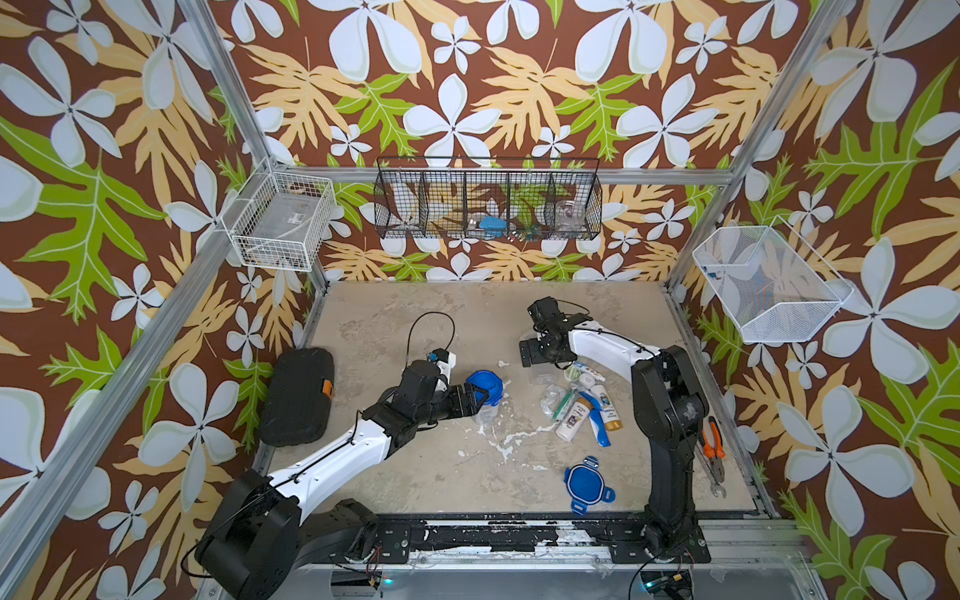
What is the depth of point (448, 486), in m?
0.835
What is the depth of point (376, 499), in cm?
81.6
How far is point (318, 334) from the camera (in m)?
1.110
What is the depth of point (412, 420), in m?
0.650
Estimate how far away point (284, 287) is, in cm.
105.6
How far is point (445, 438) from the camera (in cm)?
90.9
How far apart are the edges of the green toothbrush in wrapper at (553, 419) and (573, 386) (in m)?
0.099
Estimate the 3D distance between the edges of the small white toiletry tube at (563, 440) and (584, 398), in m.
0.124
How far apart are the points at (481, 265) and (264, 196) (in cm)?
63.9
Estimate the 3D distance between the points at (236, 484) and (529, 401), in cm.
67.9
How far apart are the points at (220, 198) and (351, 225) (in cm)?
35.9
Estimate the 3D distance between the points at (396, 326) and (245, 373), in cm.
40.7
